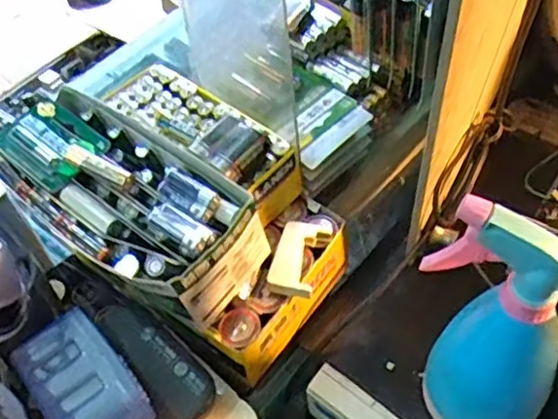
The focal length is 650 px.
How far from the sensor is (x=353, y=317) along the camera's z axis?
21.30 inches

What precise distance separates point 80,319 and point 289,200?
0.597 ft

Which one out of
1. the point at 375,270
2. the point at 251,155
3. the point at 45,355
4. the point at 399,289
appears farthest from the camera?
the point at 375,270

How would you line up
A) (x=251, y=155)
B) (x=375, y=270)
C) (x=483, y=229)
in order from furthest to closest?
(x=375, y=270) > (x=251, y=155) > (x=483, y=229)

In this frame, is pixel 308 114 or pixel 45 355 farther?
pixel 308 114

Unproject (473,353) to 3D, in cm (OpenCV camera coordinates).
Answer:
(13.7, 10.1, 45.4)

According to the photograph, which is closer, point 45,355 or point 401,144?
point 45,355

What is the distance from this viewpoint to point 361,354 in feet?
1.688

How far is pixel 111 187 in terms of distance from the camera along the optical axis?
1.443ft

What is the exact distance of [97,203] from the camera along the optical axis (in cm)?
43.5

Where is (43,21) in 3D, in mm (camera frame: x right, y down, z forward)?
(-725, -577, 2029)

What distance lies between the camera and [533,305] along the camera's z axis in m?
0.363

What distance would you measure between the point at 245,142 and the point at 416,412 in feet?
0.774

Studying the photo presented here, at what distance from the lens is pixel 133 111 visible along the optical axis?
55.4 centimetres

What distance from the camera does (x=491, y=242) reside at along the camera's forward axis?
1.148 ft

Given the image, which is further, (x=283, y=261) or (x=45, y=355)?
(x=283, y=261)

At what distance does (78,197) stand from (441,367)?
0.278 m

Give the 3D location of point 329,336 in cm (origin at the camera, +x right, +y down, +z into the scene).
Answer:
(4.1, 10.4, 53.3)

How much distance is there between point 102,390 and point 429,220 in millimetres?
267

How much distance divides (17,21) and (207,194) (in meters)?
1.810

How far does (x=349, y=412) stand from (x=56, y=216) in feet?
0.838

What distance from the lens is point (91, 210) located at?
433 millimetres

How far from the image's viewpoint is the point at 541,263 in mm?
344
